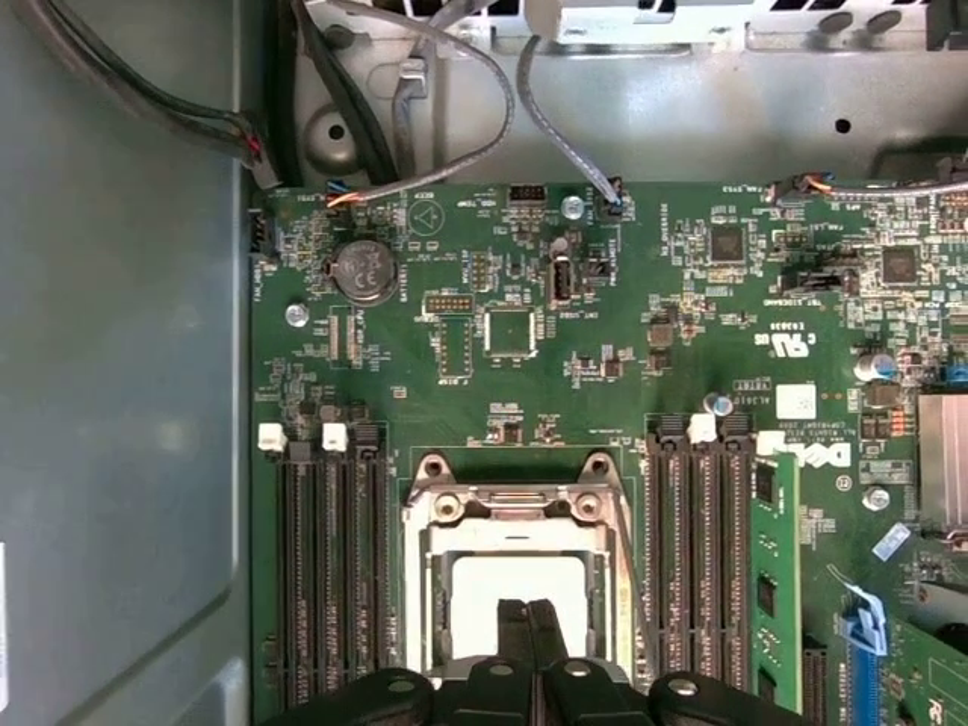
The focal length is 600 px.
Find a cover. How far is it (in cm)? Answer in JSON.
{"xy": [508, 510], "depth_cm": 19.6}
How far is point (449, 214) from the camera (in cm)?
20.5
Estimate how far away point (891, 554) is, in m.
0.199
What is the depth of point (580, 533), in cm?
19.4
